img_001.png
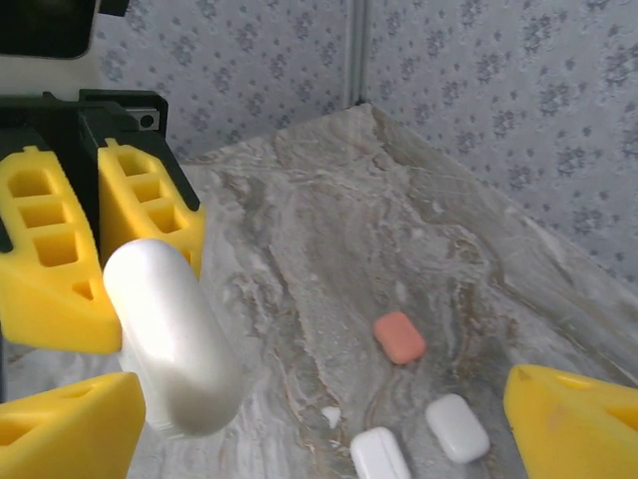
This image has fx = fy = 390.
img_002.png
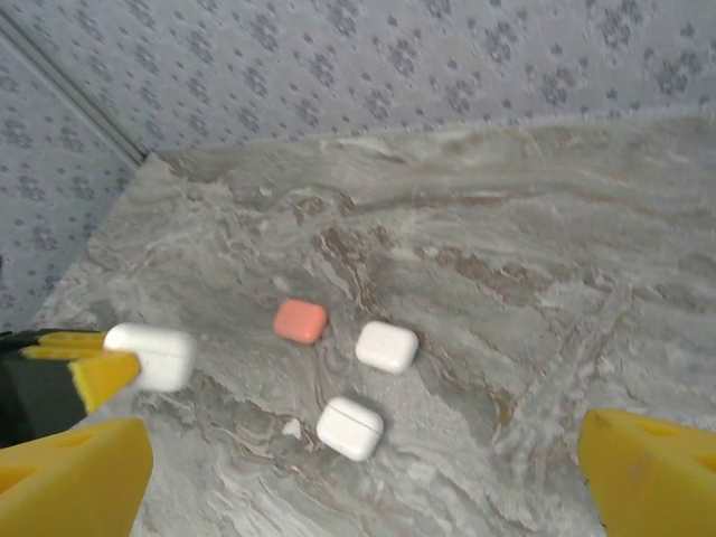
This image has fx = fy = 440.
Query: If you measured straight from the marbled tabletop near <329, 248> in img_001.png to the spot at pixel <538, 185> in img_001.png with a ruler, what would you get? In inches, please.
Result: Close to 12.9 inches.
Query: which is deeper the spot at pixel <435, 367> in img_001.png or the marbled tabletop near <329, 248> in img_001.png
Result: The marbled tabletop near <329, 248> in img_001.png is further.
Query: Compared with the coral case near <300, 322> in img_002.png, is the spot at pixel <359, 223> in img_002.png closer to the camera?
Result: No
